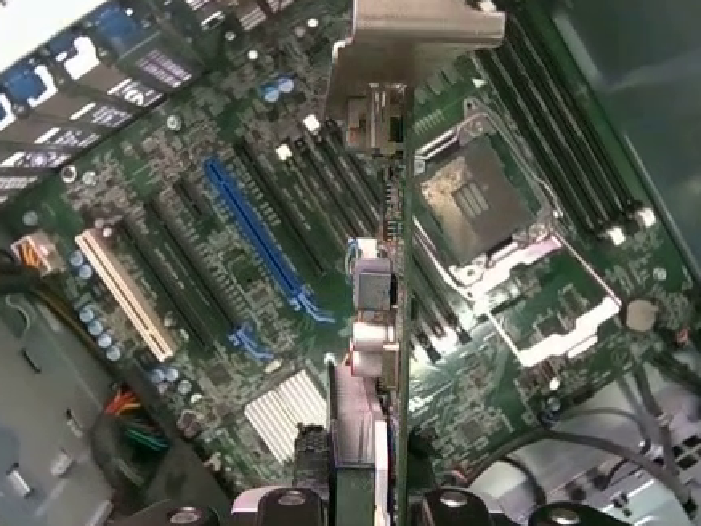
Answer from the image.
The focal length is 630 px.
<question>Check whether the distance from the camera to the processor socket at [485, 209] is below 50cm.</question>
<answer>yes</answer>
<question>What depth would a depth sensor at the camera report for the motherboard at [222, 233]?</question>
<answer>about 36.5cm</answer>
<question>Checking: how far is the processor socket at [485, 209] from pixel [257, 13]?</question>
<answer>about 16.8cm</answer>
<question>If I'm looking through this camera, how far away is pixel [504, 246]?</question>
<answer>about 37.0cm</answer>
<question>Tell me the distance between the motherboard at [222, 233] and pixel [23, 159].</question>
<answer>about 11.2cm</answer>
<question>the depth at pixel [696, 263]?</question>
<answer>about 37.4cm</answer>
